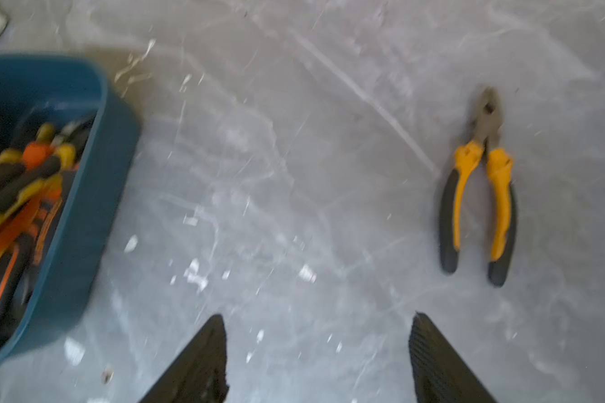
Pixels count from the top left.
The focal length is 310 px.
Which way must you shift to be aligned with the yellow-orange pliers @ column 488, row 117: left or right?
Right
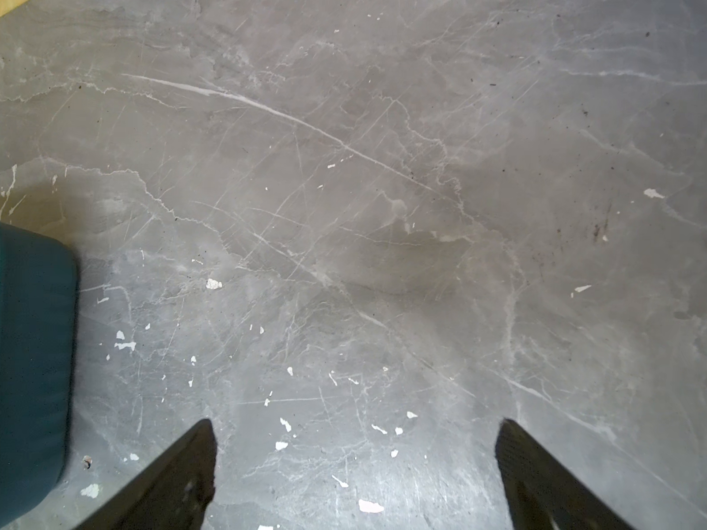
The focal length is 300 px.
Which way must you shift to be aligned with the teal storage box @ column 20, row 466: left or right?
Left
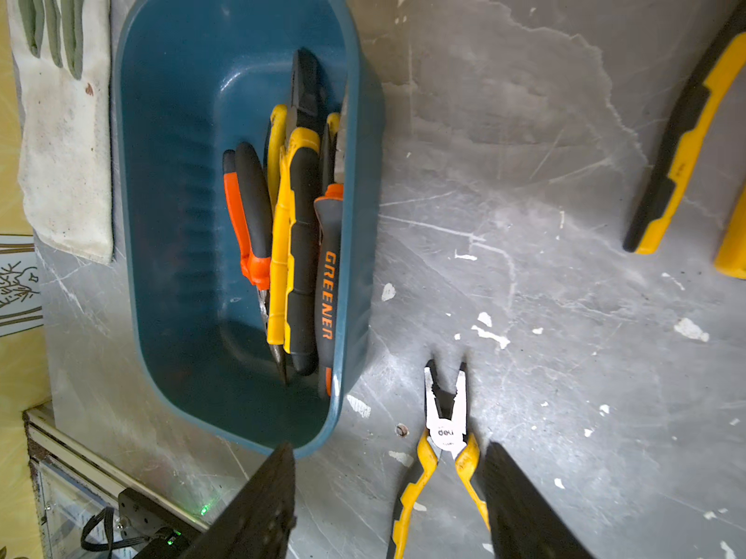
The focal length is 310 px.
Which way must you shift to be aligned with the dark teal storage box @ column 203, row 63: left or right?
Left
